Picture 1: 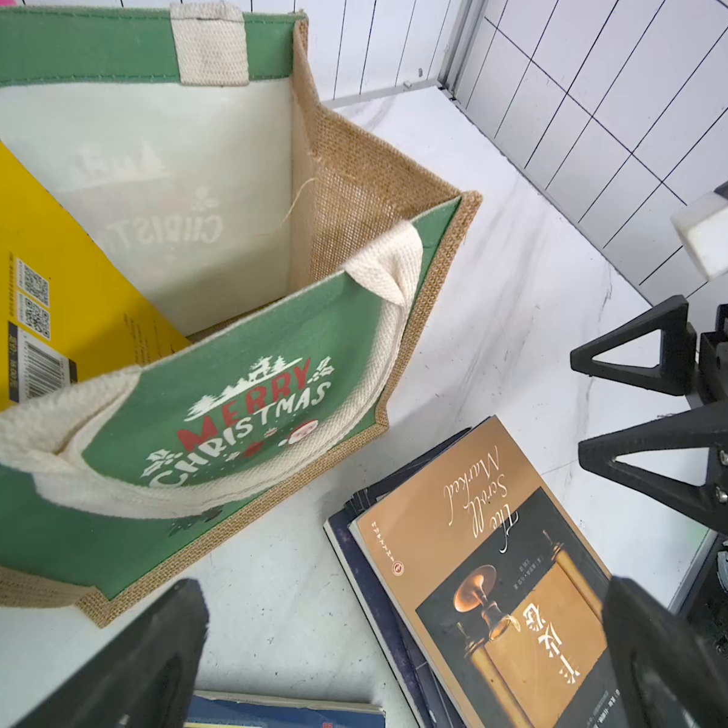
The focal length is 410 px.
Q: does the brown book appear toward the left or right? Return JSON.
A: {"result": "right"}
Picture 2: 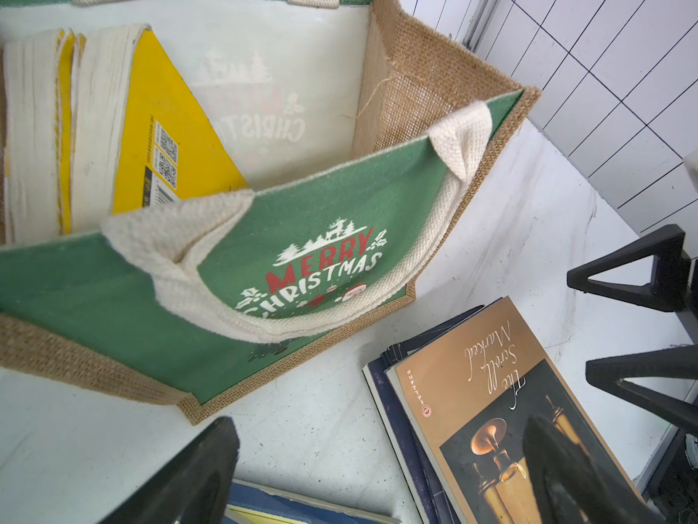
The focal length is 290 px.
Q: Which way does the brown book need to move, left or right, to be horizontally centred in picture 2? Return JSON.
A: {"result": "left"}
